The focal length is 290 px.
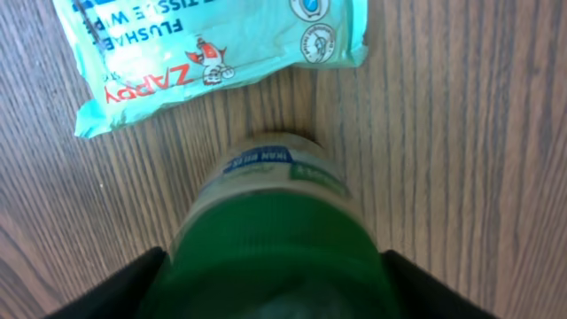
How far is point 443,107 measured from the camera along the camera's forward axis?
140 mm

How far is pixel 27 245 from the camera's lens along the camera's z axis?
0.505 feet

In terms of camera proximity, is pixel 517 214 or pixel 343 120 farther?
pixel 517 214

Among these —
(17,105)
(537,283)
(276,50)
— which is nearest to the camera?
(276,50)

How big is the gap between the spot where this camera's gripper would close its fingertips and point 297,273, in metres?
0.034

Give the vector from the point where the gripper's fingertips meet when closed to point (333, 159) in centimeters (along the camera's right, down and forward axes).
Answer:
(2.7, -3.4, 5.1)

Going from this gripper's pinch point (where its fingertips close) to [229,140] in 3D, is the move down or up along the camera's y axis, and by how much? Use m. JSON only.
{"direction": "up", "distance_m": 0.043}

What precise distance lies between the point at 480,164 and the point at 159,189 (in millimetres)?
170

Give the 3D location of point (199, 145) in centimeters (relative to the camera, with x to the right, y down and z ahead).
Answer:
(-3.9, -0.6, 13.9)

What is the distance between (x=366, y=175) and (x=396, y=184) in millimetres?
18

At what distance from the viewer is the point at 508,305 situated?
19.6cm

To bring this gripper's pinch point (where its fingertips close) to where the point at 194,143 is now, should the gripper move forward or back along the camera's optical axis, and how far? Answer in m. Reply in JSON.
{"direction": "forward", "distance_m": 0.044}

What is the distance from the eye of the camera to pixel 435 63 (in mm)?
132

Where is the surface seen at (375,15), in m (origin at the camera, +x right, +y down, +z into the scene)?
(0.040, -0.061, 0.123)

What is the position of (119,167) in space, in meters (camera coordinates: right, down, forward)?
(-0.080, 0.004, 0.141)

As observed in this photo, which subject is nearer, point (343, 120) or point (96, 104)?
point (96, 104)

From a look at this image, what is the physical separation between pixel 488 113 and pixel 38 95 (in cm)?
21.2

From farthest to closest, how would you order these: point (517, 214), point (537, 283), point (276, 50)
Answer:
point (537, 283) → point (517, 214) → point (276, 50)

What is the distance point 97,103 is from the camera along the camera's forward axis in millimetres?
113

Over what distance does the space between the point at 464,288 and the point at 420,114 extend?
0.419ft

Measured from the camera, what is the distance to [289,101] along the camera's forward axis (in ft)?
0.440

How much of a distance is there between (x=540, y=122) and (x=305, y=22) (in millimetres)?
137

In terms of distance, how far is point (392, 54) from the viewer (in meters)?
0.129

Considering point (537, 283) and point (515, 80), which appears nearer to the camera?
point (515, 80)

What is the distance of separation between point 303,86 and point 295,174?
0.055 metres

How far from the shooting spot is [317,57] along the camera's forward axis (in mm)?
106

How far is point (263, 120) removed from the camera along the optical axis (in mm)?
137
